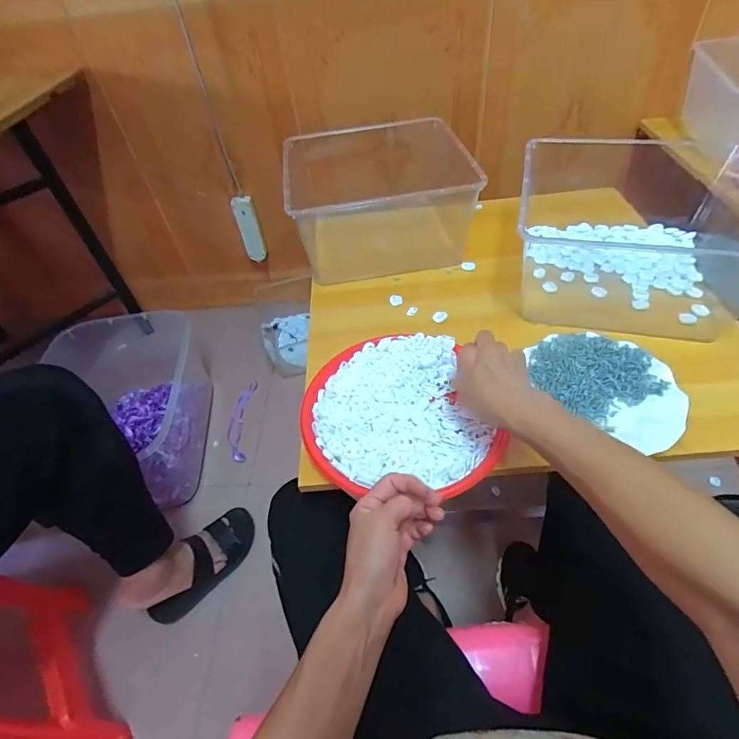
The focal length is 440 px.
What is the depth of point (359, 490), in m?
0.497
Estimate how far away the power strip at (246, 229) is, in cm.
124.1
